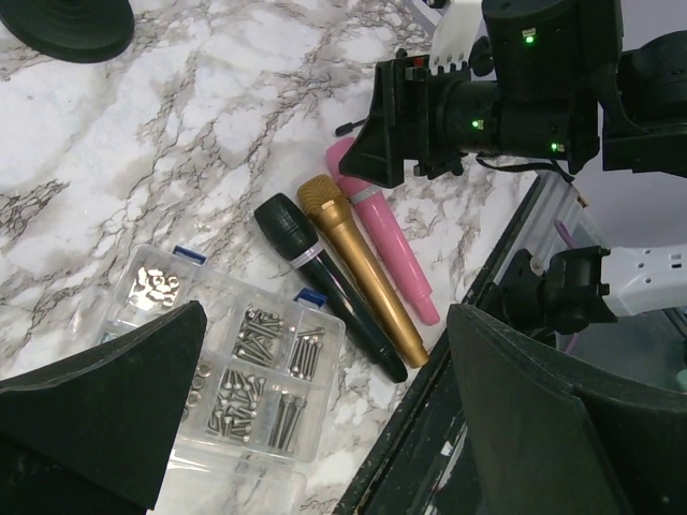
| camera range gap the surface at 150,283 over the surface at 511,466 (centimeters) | 26.8 |
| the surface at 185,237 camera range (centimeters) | 39.1 |
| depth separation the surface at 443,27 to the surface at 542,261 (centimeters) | 32.3 |
